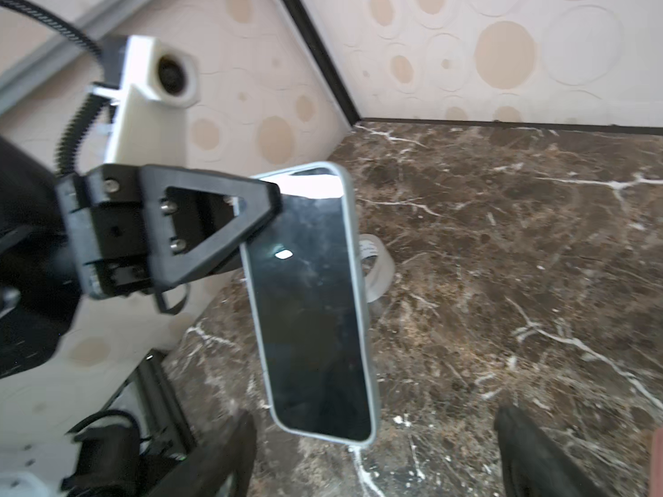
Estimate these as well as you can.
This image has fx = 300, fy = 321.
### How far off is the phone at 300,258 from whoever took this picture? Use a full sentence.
Seen from the camera, the phone at 300,258 lies at a depth of 16.6 centimetres.

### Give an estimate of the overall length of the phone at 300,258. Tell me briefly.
At its longest, the phone at 300,258 measures roughly 14.8 centimetres.

